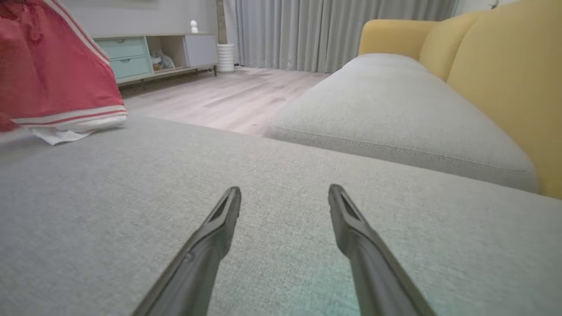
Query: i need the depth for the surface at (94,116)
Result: 0.314m
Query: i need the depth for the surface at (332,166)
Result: 0.255m
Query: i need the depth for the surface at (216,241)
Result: 0.081m
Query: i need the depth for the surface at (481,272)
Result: 0.135m
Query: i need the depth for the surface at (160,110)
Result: 1.656m
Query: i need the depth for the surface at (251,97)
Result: 2.022m
